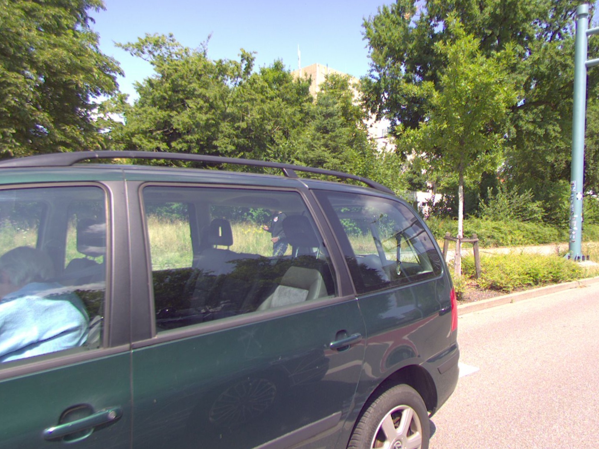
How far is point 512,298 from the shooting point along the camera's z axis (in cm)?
803

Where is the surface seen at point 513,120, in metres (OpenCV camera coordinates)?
(11.91, -5.60, 23.05)

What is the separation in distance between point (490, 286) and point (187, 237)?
8.29 meters

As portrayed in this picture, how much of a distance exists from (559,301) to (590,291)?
1860 mm

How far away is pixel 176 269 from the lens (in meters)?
2.99

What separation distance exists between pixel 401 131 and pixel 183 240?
295 inches

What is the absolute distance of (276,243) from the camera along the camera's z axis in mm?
2114

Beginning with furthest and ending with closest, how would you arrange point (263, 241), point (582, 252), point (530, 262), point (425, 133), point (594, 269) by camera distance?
1. point (582, 252)
2. point (594, 269)
3. point (530, 262)
4. point (425, 133)
5. point (263, 241)

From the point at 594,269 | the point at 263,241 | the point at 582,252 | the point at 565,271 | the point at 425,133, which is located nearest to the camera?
the point at 263,241

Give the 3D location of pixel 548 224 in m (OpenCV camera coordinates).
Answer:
(14.93, -0.02, 24.88)

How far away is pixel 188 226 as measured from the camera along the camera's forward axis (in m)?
1.65

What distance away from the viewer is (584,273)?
10887 mm

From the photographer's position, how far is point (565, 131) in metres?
23.0

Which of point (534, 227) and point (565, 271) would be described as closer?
point (565, 271)

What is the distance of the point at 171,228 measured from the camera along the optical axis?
5.92 ft

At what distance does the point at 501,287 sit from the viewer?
861 cm

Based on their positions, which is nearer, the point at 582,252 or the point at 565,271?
the point at 565,271

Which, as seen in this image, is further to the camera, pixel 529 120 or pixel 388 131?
pixel 529 120

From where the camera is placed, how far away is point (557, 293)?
8.91 meters

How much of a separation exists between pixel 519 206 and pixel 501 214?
8.68 ft

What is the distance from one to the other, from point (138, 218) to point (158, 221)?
115 mm

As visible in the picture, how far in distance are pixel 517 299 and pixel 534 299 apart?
0.38 metres

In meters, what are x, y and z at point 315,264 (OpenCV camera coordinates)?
(0.14, 0.34, 3.79)
